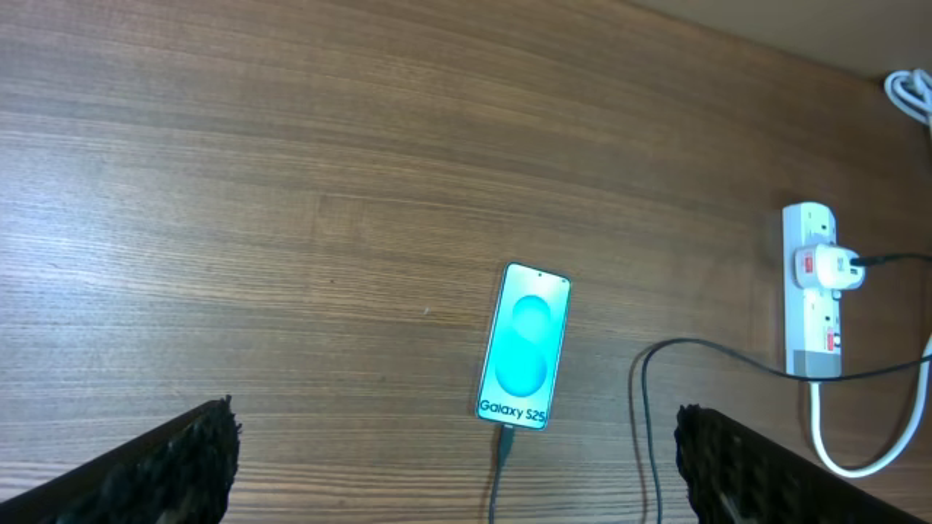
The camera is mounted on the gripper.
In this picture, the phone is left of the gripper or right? right
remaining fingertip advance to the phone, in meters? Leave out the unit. 0.311
